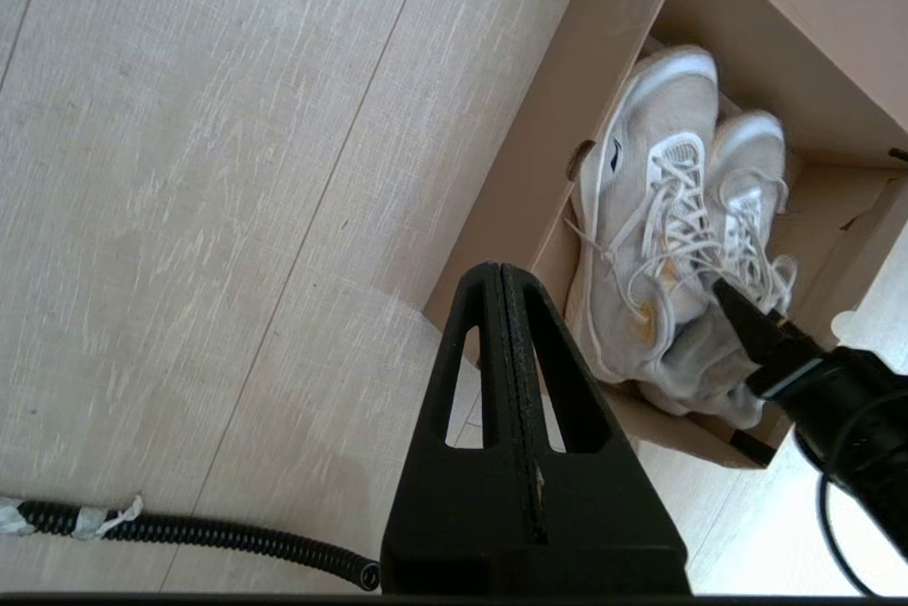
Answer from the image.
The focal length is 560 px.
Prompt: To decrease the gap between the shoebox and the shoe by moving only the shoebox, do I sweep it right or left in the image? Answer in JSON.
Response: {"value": "left"}

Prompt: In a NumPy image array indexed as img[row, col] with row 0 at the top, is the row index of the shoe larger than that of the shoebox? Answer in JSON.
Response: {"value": "yes"}

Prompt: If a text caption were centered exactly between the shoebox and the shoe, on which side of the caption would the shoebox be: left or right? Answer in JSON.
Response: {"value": "right"}

